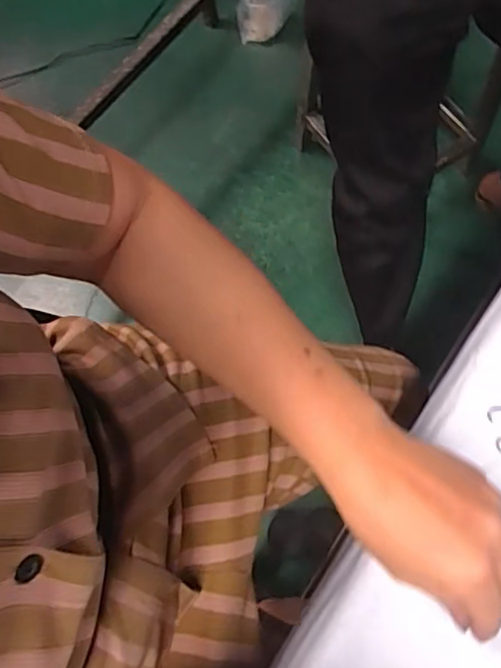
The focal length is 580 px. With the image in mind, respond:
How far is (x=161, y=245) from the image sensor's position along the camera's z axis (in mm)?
338

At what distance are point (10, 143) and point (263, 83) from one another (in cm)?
134.0

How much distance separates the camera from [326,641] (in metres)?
0.378

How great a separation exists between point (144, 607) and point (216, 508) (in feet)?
0.376

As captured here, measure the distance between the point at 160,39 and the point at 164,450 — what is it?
0.977 metres

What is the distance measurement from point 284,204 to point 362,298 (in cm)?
39.3

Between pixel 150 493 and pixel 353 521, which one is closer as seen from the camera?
pixel 353 521

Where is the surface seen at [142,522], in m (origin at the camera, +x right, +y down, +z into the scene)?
(-0.067, 0.115, 0.387)

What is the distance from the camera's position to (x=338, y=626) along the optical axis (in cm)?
38.0

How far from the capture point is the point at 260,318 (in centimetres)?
33.3

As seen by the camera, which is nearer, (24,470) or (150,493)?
(24,470)

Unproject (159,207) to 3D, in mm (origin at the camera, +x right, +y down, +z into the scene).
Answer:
(-53, -76, 341)

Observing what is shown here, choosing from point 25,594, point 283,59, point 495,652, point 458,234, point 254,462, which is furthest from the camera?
point 283,59

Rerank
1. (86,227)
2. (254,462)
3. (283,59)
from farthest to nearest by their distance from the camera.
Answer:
(283,59)
(254,462)
(86,227)

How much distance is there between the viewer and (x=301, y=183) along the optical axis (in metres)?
1.339

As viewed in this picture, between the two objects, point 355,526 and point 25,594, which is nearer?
point 25,594

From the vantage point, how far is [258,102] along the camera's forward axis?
4.539 ft

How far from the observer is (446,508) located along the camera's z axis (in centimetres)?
29.4

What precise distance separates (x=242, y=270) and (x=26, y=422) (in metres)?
0.141

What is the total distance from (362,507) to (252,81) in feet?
4.532

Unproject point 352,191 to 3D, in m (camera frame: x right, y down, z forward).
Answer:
(0.157, -0.221, 0.862)

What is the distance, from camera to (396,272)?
3.168 feet

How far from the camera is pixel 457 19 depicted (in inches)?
25.77
